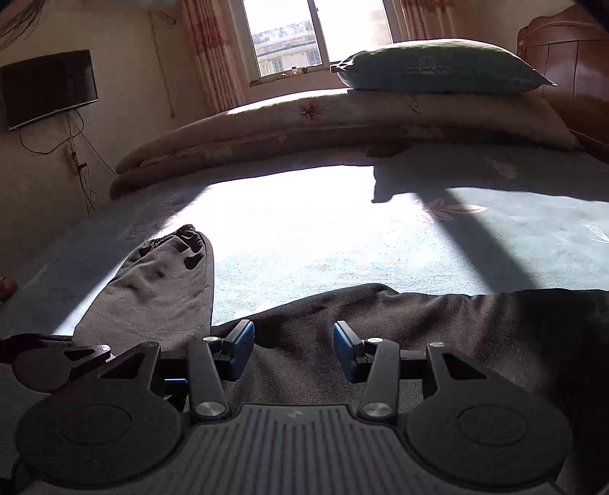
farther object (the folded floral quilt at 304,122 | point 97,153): point 97,153
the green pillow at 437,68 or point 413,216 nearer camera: point 413,216
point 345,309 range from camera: 24.2 centimeters
